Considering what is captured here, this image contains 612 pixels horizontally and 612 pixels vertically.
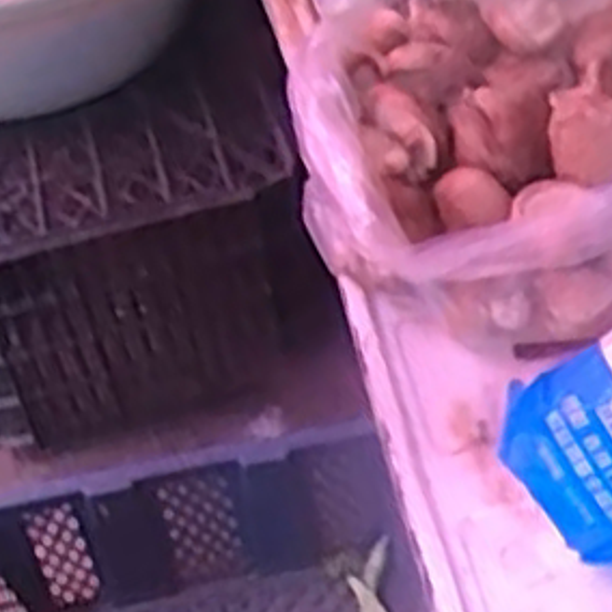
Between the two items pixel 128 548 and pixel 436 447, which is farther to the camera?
pixel 128 548

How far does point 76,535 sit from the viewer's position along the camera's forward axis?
1042 mm

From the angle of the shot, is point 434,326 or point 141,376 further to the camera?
point 141,376

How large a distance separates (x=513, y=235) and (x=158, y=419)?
0.547 metres

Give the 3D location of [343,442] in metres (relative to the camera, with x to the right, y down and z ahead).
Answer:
(0.029, 0.106, 1.018)

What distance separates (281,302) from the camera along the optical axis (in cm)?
114.3

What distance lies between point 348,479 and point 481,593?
38.2 centimetres

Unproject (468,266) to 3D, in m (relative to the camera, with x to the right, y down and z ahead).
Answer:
(0.095, -0.023, 0.758)

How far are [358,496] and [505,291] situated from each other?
343mm

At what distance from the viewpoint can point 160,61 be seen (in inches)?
44.94

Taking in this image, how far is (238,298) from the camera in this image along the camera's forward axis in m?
1.128

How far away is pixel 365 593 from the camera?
105.9cm

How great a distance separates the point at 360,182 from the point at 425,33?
170 millimetres

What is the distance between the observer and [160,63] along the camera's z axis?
3.746 feet

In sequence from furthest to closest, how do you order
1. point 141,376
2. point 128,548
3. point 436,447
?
point 141,376 > point 128,548 > point 436,447

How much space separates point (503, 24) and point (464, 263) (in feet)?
0.710

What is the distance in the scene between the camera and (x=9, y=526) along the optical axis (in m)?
1.022

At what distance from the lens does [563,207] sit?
754 mm

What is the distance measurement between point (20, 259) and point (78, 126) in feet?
0.564

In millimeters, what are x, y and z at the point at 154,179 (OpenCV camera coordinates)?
(-123, -102, 1050)

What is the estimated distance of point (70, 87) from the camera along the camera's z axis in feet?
3.617

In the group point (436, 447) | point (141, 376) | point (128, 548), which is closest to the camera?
point (436, 447)
